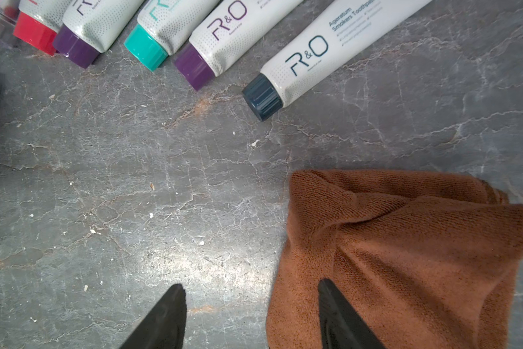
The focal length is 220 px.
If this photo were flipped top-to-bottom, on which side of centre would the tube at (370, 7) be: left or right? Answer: right
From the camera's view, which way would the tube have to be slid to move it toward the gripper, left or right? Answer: left
